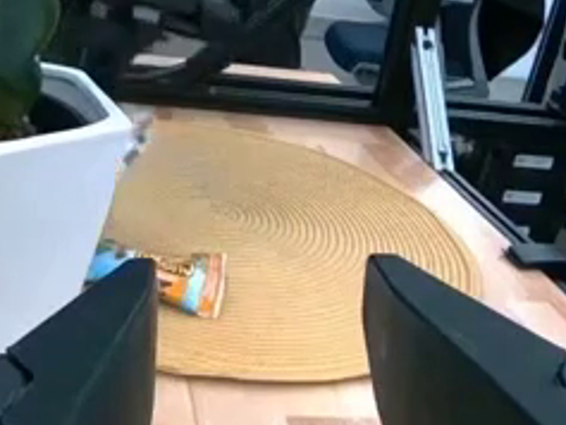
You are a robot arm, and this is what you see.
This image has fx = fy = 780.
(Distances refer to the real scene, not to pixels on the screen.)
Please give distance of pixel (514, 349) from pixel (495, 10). approximately 278.9 centimeters
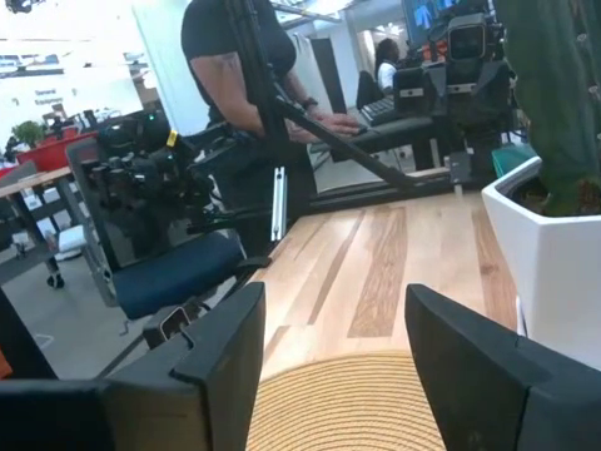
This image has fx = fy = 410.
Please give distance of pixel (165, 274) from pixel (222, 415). approximately 159.4 centimeters
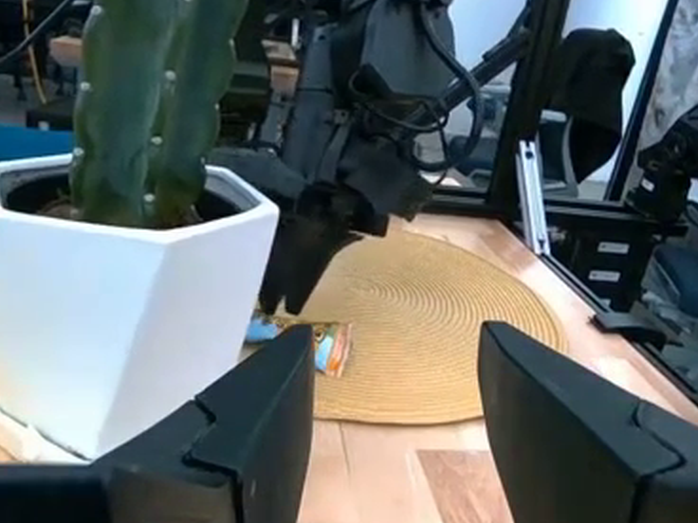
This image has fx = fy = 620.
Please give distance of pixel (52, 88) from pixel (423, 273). approximately 352.4 centimeters
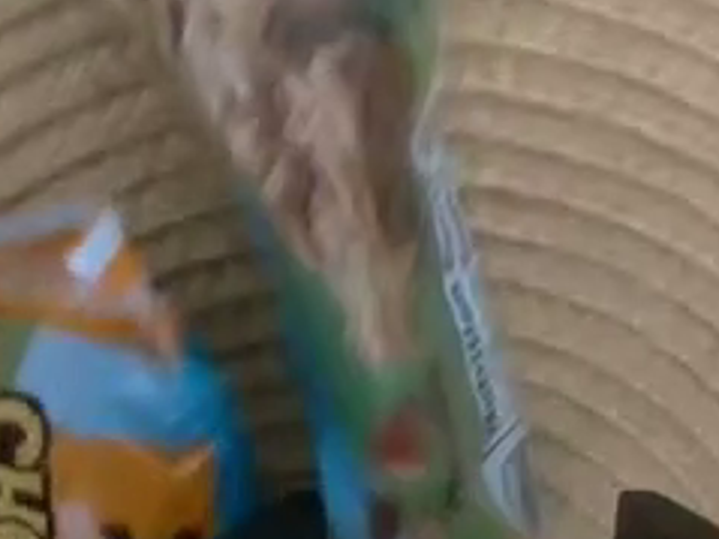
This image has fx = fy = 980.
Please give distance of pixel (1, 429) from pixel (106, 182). approximately 2.9 centimeters
